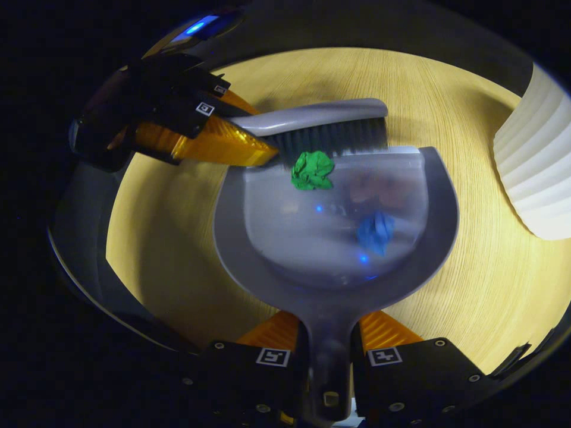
From the camera, how far is the broom seen at x=322, y=122?

13.0 centimetres

how far away is the dustpan seen at x=441, y=238 from the camera in this shot

10.5 centimetres

What's the length of the vector from the broom seen at x=322, y=122 to the dustpan seen at x=441, y=238?

13.7 centimetres

Depth reading at pixel x=424, y=134?

15.1 centimetres

